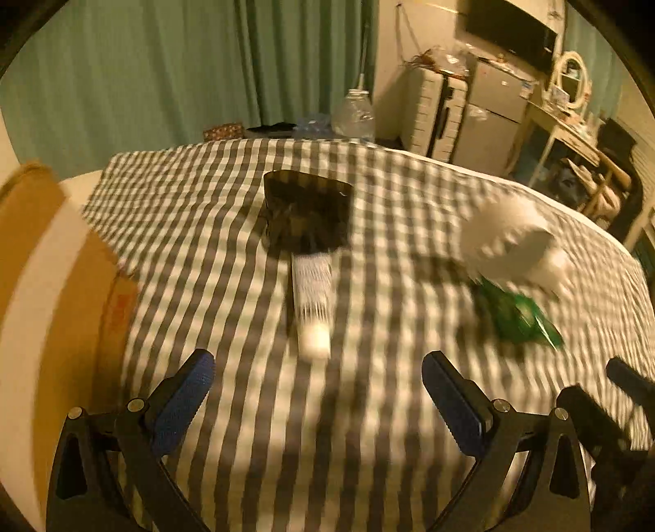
Question: How long would a straight line from the black box at column 307, row 213 to the green wrapper at column 518, row 316 be?
Answer: About 16.9 cm.

Question: 10 cm — is the green wrapper at column 518, row 316 closer than that to the camera?
Answer: No.

Question: For this image, is the camera closer to the checked cloth at column 369, row 430 or not, when compared with the point at column 422, row 334?
Answer: Yes.

Question: I'd like the distance from the camera to the white tube at column 312, row 305.
Answer: About 16.0 cm.

